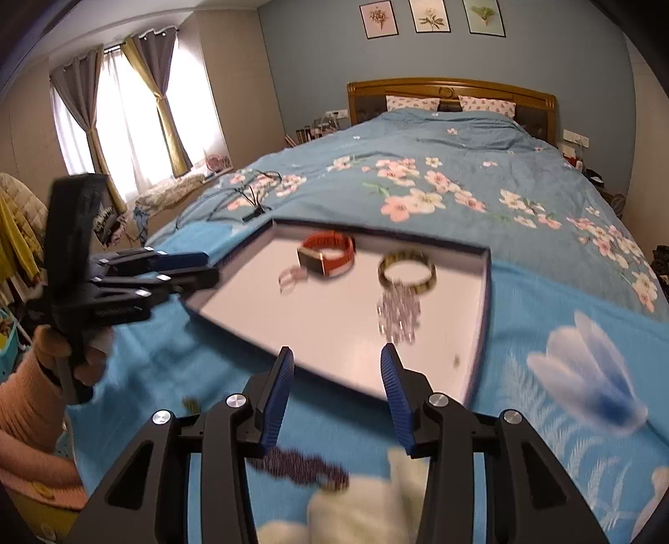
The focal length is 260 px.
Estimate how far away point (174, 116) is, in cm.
169.0
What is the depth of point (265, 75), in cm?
202.0
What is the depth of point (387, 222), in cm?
47.9
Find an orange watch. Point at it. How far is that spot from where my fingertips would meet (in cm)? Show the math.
Where the fingertips would meet: pixel (338, 360), depth ≈ 12.9 cm
Orange watch: pixel (312, 259), depth ≈ 28.4 cm
Ahead = object depth - fingertip depth = 28.4 - 12.9 = 15.5 cm
Right of the fingertips ≈ -2.7 cm
Down from the fingertips ≈ -7.0 cm
Total distance = √(ahead² + right² + down²) = √(15.5² + (-2.7)² + (-7.0)²) = 17.2 cm
